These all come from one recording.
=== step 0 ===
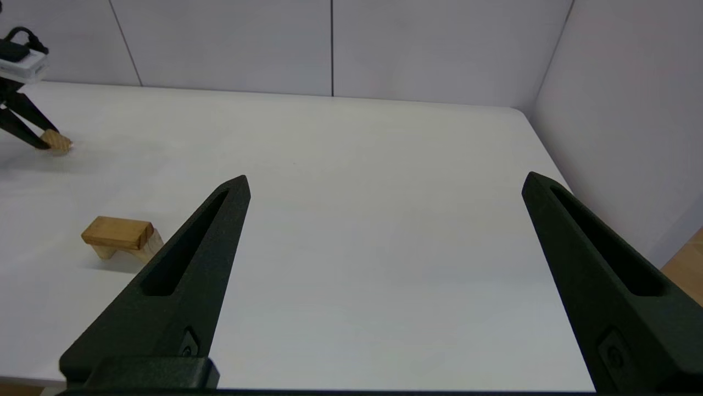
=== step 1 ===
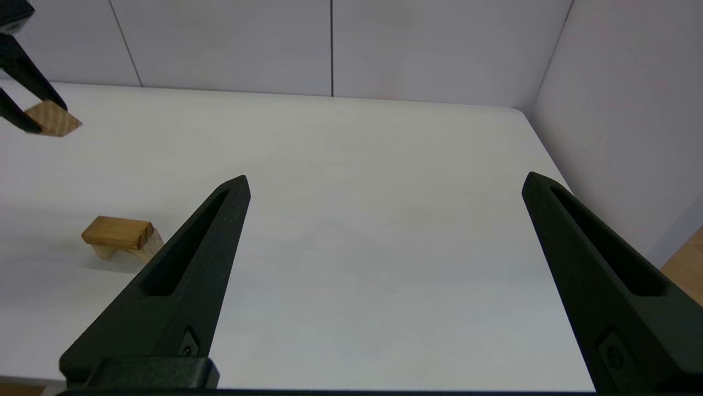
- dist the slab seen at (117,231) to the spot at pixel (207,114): 14 inches.
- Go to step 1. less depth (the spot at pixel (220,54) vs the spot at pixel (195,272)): The spot at pixel (195,272).
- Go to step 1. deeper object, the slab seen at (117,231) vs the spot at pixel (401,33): The spot at pixel (401,33).
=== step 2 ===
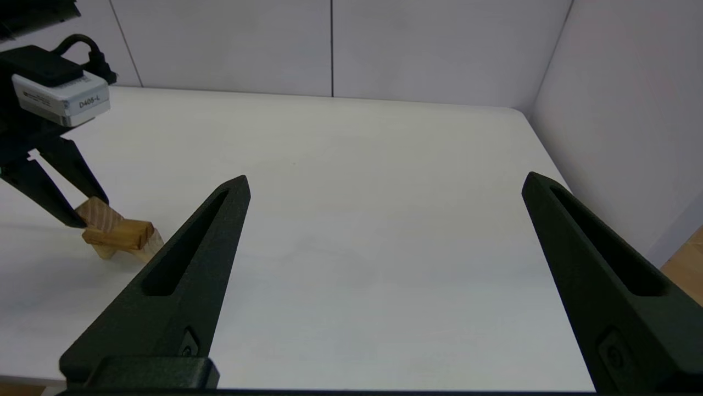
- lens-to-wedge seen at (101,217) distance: 14 inches.
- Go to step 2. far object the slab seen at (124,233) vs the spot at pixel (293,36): The spot at pixel (293,36).
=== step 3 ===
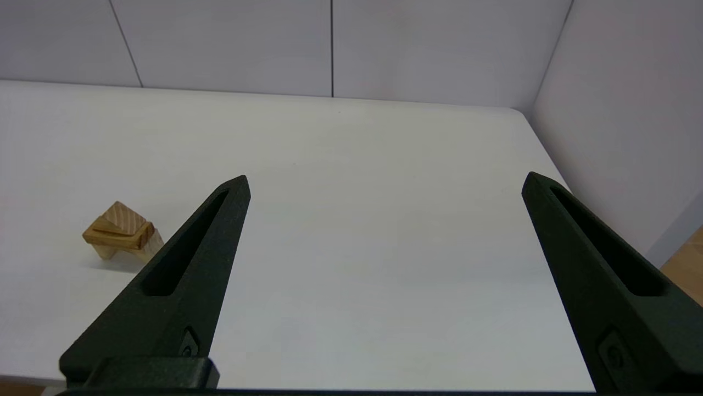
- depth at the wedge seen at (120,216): 14 inches.
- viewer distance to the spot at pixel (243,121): 25 inches.
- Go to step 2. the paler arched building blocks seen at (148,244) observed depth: 14 inches.
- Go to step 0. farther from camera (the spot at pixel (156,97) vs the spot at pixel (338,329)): The spot at pixel (156,97).
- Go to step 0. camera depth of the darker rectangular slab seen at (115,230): 14 inches.
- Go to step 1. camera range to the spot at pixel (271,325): 13 inches.
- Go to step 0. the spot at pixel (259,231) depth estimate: 17 inches.
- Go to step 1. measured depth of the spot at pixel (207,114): 26 inches.
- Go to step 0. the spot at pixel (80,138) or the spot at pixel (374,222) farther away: The spot at pixel (80,138).
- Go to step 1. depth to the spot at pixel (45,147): 22 inches.
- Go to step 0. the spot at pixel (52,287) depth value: 14 inches.
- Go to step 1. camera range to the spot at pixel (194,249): 4 inches.
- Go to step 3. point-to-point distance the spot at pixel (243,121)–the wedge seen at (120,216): 13 inches.
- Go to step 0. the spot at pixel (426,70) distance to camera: 26 inches.
